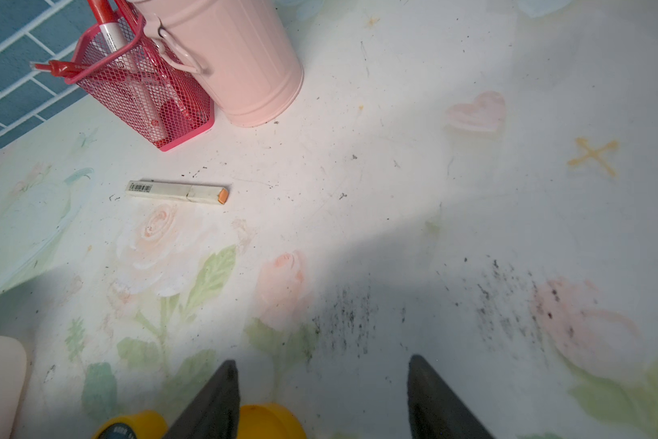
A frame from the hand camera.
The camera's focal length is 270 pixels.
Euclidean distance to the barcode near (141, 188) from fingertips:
271 millimetres
